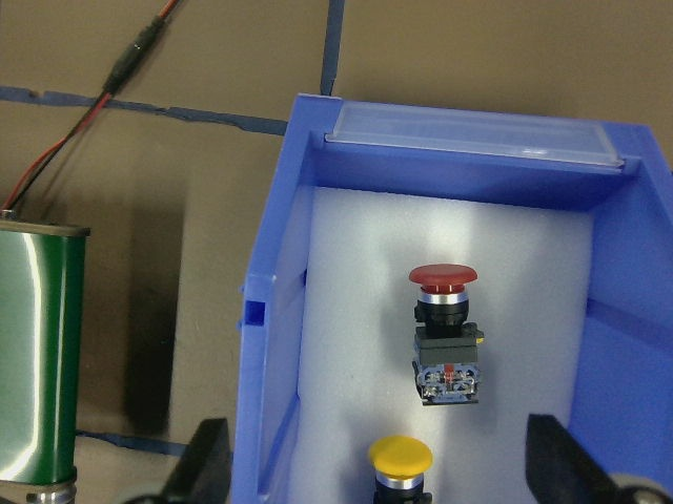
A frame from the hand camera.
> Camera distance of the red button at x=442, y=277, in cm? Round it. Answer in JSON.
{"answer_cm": 27}
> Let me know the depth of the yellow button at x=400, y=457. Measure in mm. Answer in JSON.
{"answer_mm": 292}
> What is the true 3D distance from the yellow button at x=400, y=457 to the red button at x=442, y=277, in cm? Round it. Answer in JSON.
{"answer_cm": 11}
